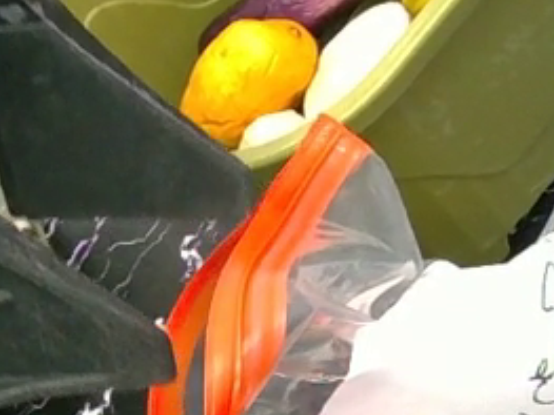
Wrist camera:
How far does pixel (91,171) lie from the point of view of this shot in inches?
approximately 10.3 inches
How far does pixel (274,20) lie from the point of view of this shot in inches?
approximately 21.0 inches
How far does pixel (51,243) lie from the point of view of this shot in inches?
approximately 26.1 inches
